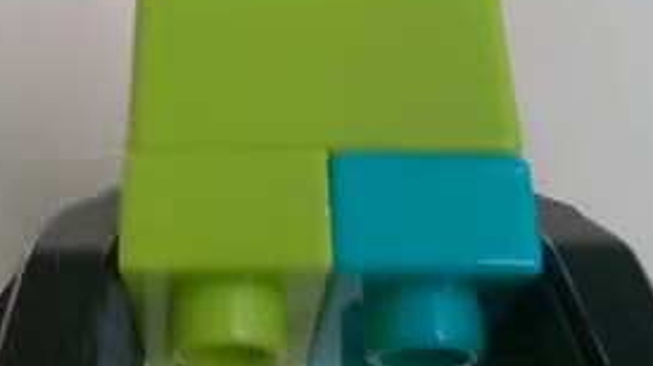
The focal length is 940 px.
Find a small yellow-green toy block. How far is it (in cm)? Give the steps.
Location: (226, 234)
Edge pixels: (124, 280), (326, 280)
Size in pixels = 326 - 124 = 202 px
True size ≈ 1.6 cm
Depth = focal length · true size / size in pixels = 940 · 1.6 / 202 = 7.4 cm
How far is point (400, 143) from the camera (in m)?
0.075
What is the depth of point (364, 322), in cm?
7.8
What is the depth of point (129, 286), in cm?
7.5
